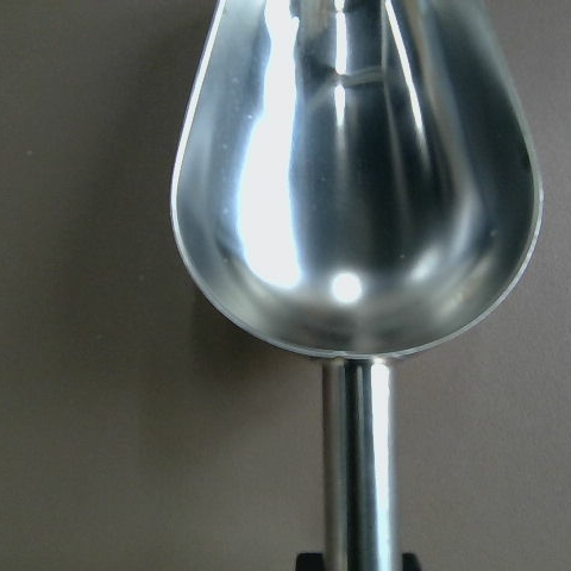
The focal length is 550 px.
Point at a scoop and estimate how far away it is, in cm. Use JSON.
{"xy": [357, 189], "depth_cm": 15.3}
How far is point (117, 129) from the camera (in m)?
0.189
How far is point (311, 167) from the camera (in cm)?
15.3
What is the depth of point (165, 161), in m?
0.188
